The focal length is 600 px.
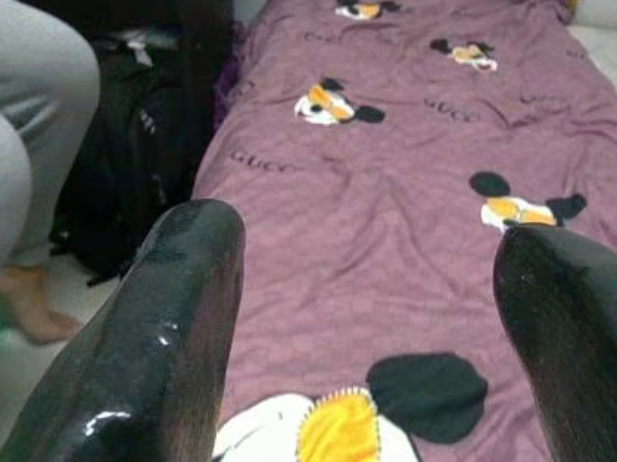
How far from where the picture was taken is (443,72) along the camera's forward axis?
996mm

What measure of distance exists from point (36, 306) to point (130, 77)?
425 millimetres

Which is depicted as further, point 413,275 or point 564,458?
point 413,275

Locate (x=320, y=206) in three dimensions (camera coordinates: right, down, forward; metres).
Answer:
(0.014, -0.029, 0.707)

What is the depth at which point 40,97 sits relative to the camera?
75.1cm

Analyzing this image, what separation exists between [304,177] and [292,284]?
198mm

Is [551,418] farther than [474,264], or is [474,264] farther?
[474,264]

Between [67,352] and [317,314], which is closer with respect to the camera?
[67,352]

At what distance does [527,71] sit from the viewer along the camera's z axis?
3.390ft

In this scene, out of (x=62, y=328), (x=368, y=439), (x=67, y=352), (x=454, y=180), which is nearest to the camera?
(x=67, y=352)

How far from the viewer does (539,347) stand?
0.088m

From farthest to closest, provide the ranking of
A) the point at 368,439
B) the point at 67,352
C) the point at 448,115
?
the point at 448,115
the point at 368,439
the point at 67,352

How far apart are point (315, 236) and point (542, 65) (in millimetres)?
651

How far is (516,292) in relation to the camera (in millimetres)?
97

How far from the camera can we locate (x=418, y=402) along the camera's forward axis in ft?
1.588

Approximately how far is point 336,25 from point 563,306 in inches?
43.94

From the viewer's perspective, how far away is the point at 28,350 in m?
1.067

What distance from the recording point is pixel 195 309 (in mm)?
70

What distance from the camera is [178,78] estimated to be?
45.23 inches

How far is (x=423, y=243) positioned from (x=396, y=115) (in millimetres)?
294

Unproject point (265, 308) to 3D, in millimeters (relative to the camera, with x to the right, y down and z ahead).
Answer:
(-40, 73, 575)

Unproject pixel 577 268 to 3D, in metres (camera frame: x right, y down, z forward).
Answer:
(0.035, 0.005, 0.078)

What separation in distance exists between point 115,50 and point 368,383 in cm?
85.0
